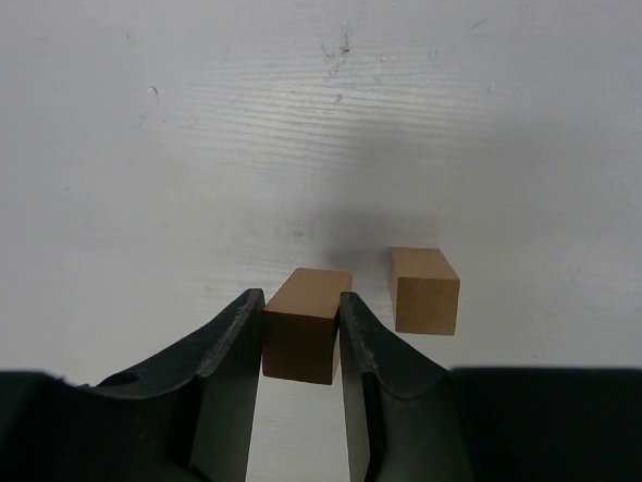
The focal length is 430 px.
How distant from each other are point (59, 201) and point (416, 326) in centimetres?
19.9

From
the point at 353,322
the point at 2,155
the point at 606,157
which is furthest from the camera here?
the point at 2,155

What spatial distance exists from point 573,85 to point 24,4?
26.5cm

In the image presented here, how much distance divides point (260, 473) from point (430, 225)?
0.594 feet

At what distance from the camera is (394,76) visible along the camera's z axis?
0.654 ft

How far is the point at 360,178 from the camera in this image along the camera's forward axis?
0.211 metres

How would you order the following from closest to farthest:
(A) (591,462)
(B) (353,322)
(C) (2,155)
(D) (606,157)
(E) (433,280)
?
(A) (591,462) < (B) (353,322) < (E) (433,280) < (D) (606,157) < (C) (2,155)

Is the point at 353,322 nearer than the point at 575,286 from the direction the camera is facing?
Yes

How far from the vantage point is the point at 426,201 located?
210mm

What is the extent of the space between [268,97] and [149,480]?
181 mm

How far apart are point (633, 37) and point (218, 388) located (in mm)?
221

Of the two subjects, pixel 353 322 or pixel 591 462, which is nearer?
pixel 591 462

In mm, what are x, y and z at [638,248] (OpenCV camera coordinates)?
(154, 4, 205)

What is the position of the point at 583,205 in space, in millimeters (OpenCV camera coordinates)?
(126, -17, 203)

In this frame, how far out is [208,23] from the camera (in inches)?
7.96

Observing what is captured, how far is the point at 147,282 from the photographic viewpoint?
0.770ft

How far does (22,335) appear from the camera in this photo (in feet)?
0.824

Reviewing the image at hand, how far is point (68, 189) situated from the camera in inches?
8.96

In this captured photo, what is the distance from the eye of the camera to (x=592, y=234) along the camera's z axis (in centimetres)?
20.5

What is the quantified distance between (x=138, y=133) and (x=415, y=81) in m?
0.140

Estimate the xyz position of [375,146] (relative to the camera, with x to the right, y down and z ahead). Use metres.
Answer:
(0.027, -0.046, 0.207)

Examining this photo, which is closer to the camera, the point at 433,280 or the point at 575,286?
the point at 433,280

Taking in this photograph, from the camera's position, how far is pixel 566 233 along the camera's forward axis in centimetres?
20.7
